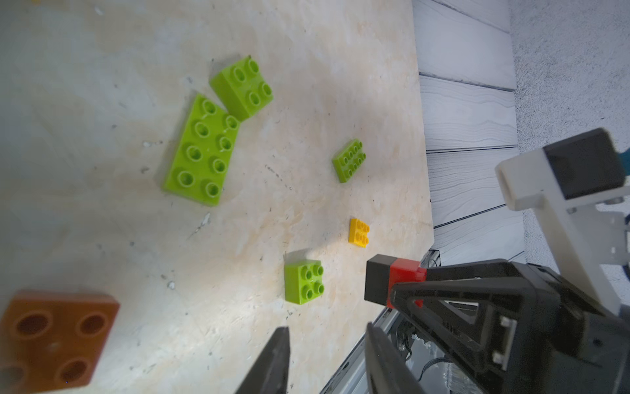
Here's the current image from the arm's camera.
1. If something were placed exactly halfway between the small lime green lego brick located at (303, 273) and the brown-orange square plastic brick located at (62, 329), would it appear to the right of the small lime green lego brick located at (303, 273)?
No.
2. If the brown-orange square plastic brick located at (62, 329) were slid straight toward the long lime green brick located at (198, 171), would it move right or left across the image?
Right.
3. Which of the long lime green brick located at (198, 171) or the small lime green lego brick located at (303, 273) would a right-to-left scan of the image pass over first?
The small lime green lego brick.
